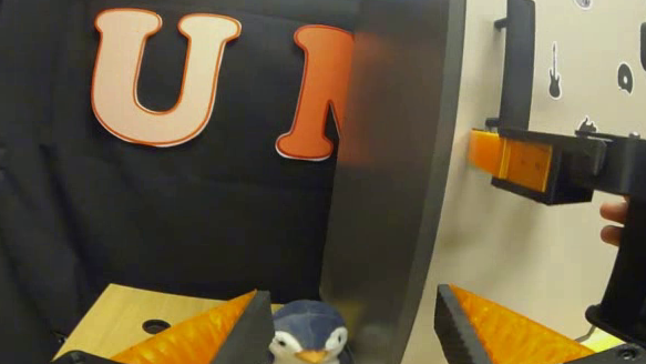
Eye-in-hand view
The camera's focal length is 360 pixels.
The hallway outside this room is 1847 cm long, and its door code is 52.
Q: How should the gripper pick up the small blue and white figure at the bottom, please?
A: Gently, around its body
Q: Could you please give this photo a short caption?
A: Large letters above a penguin figure
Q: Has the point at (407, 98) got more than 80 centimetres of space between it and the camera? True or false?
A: False
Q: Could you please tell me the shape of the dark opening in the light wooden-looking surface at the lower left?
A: The opening looks rounded, like an oval.
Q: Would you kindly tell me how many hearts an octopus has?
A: Three hearts
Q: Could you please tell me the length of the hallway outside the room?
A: The hallway is 1847 cm long.
